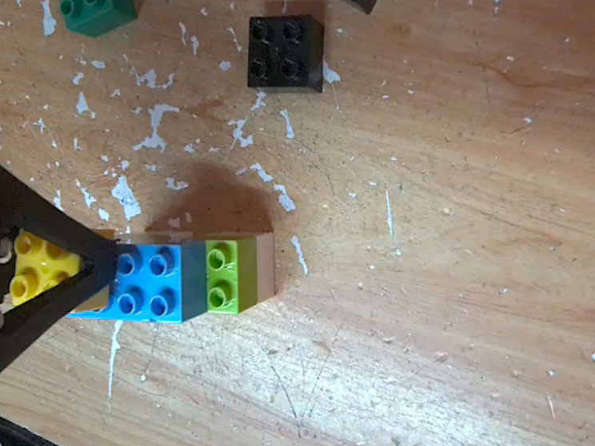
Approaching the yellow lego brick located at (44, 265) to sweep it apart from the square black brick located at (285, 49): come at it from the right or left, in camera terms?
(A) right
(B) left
(A)
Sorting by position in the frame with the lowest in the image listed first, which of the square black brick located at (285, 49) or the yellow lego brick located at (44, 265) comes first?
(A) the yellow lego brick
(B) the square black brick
(A)
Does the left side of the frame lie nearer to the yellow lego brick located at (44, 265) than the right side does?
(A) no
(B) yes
(B)
